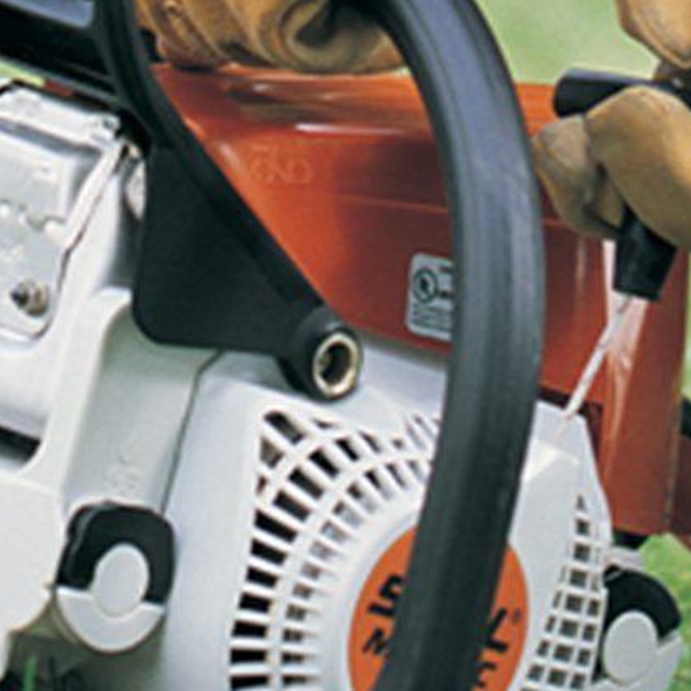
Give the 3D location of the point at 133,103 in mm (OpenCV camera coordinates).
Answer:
(-135, -154, 2645)

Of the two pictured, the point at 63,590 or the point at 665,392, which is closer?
the point at 63,590

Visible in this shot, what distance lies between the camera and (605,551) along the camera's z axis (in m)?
2.88

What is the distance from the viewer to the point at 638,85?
275cm

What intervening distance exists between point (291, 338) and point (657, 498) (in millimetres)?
475

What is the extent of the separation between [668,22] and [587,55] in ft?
29.9

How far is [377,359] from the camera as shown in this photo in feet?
9.53

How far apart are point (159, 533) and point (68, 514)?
2.6 inches

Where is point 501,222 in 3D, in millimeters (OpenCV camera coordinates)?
(93, -74, 2494)

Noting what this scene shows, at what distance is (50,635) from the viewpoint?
2698 mm

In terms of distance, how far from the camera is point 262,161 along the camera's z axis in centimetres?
280

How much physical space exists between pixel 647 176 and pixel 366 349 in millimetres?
276

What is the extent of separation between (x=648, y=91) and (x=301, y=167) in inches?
10.5

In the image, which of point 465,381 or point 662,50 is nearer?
point 465,381

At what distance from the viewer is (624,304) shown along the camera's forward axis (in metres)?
2.99

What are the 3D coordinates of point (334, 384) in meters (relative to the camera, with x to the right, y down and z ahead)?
(-0.01, 0.03, 2.77)

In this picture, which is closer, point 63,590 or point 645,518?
point 63,590

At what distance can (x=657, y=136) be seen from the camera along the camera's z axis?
107 inches

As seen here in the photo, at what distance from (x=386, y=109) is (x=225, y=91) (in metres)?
0.15

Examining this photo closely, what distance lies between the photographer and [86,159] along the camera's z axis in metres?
2.75

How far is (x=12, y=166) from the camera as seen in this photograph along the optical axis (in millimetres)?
2784
